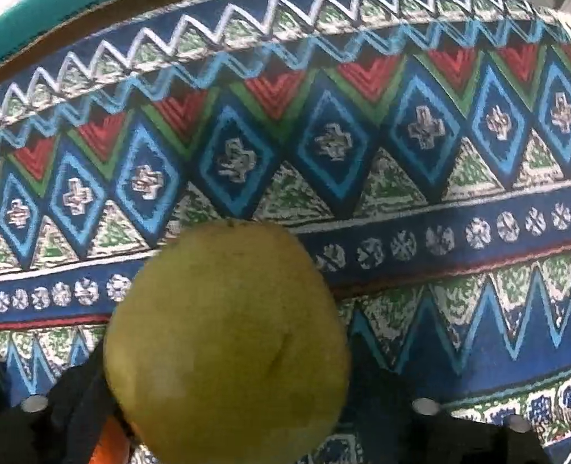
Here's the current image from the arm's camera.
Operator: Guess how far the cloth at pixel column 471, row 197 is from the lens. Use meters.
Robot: 0.121 m
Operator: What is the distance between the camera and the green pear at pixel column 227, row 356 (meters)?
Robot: 0.067 m
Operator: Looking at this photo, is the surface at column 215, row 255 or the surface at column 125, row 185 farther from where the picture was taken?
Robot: the surface at column 125, row 185
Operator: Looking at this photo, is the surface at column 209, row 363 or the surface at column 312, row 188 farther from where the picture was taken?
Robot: the surface at column 312, row 188
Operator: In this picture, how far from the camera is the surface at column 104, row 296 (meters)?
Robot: 0.130 m
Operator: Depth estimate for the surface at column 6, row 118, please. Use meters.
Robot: 0.119 m
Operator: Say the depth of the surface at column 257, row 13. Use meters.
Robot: 0.119 m
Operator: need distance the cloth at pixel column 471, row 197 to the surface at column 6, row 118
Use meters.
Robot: 0.204 m
